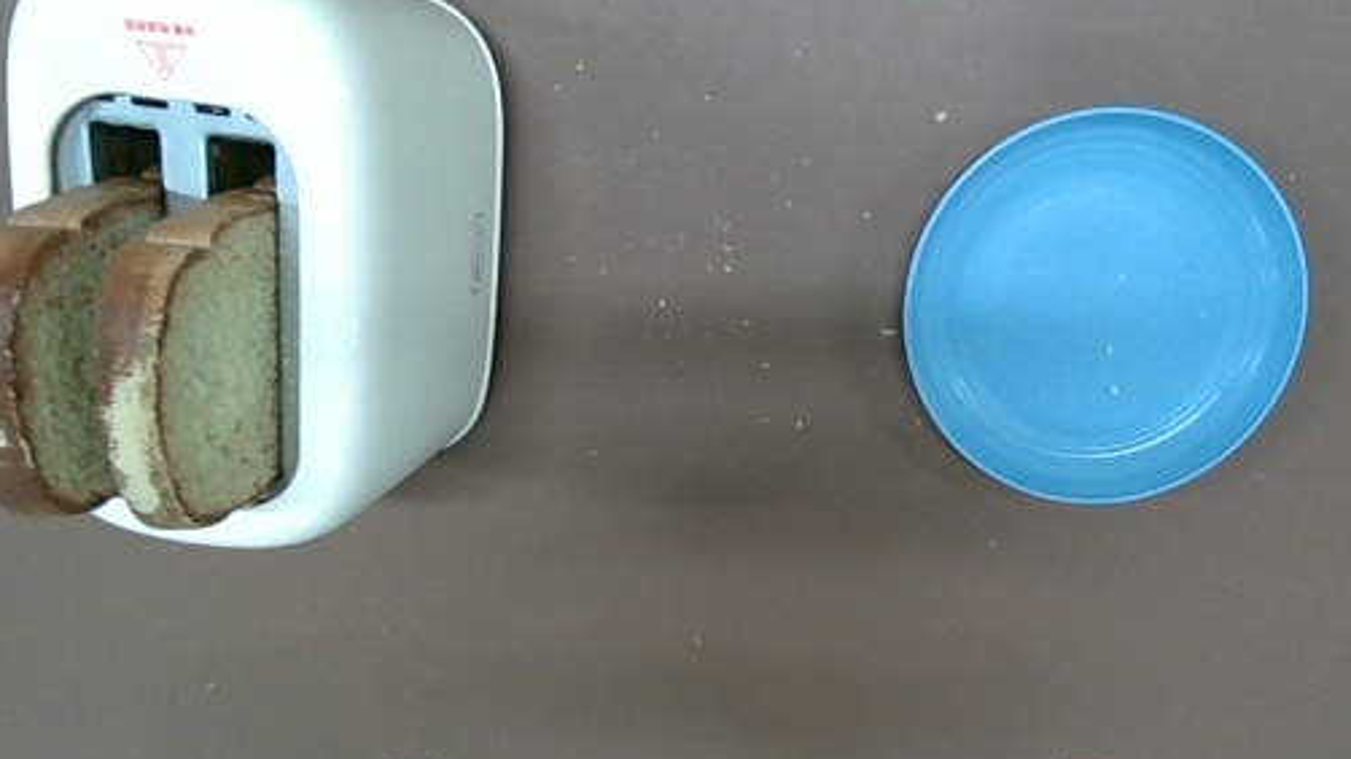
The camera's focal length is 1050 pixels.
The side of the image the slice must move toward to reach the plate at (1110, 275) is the right.
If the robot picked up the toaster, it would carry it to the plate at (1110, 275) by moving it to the right in the frame.
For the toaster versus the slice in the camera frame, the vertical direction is up.
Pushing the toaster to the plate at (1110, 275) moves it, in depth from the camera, farther
